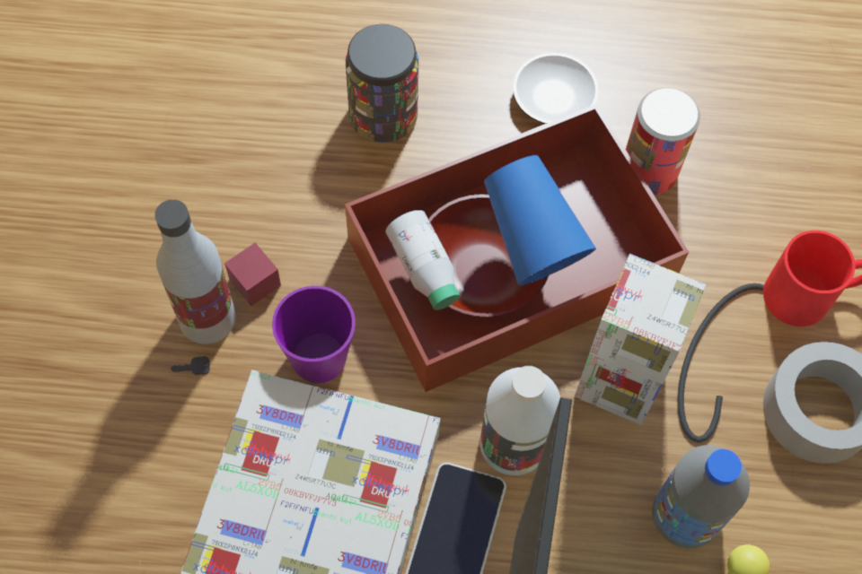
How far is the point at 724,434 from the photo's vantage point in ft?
4.247

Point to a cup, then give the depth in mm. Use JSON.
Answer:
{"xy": [314, 332], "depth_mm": 1325}

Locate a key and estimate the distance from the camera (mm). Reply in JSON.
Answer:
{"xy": [195, 366], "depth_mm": 1311}

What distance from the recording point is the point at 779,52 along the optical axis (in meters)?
1.501

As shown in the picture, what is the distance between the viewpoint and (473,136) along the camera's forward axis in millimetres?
1442

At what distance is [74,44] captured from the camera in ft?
4.870

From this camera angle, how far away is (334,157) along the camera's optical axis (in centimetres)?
142.6

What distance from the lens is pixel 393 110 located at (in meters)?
1.374

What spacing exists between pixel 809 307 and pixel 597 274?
0.223 metres

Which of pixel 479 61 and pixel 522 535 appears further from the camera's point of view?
pixel 479 61

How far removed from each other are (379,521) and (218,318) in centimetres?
27.0

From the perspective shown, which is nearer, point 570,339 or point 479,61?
point 570,339

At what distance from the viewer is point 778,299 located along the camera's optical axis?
4.345ft

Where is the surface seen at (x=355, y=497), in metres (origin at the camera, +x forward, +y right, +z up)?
(1.203, -0.073, -0.201)

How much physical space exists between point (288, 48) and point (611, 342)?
0.576 m

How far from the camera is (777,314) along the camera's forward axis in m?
1.346

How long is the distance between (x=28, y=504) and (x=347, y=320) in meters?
0.364

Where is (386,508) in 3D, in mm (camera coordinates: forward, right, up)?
(1199, -42, -212)

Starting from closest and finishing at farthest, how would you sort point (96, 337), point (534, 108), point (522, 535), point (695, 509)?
point (522, 535)
point (695, 509)
point (96, 337)
point (534, 108)
